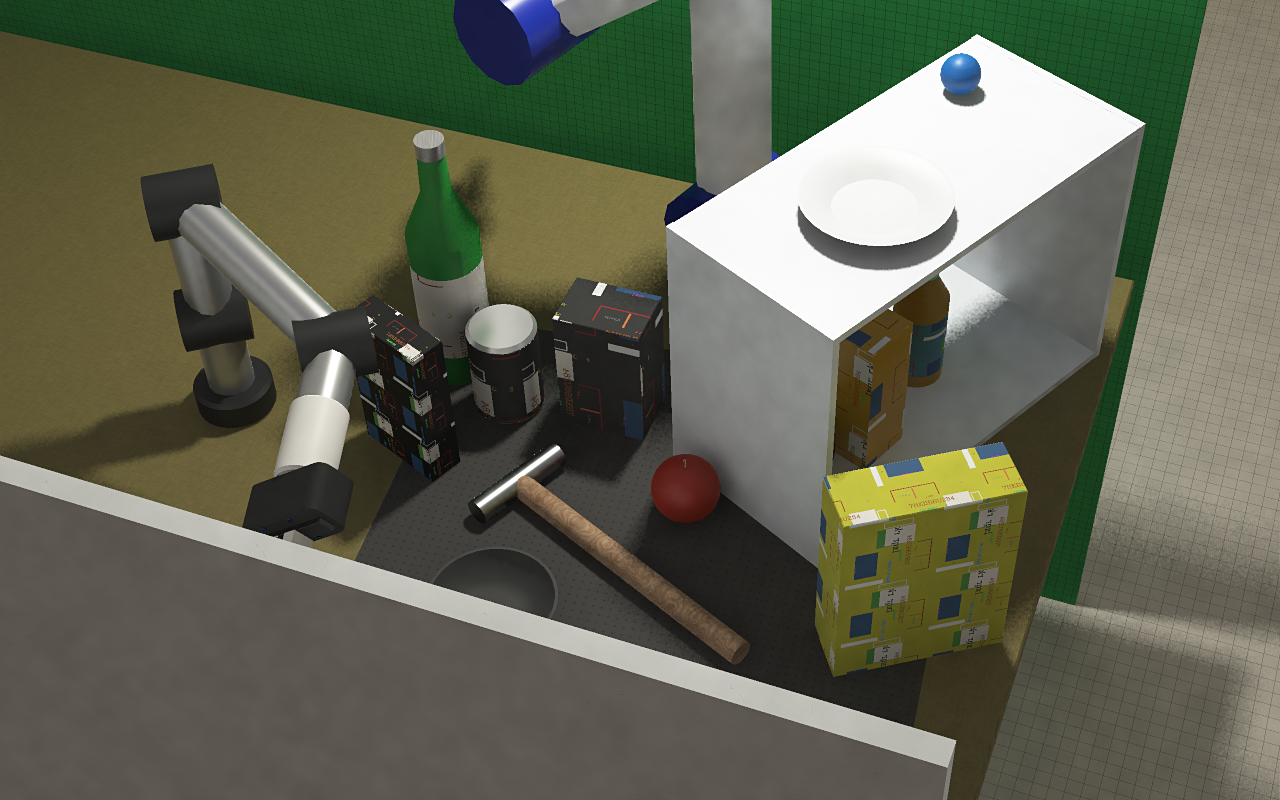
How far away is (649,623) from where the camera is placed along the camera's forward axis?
1736 millimetres

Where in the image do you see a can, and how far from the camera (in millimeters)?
(505, 363), 1859 millimeters

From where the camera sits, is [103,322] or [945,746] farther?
[103,322]

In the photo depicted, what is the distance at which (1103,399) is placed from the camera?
223.8 centimetres

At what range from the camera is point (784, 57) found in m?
2.064

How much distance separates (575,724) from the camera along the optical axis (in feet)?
3.897

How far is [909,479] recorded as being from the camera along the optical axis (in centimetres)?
156.9

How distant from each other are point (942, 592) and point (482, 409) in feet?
1.798

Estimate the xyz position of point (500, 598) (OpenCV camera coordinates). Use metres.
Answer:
(-0.134, 0.191, 1.758)

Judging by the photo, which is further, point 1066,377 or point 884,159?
point 1066,377

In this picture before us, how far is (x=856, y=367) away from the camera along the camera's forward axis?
69.47 inches

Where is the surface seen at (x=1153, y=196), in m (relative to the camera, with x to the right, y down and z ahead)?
(0.563, -0.223, 2.007)

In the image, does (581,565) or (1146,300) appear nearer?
(581,565)

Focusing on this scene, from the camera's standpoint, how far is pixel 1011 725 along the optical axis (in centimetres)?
238.4

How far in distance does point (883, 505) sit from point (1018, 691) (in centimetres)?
96.6

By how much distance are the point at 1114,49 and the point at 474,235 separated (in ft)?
2.266

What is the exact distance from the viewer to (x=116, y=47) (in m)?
2.467

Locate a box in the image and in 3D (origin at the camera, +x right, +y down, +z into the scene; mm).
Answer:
(610, 357), at (-30, -43, 1832)

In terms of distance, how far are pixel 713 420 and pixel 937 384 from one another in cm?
28.7
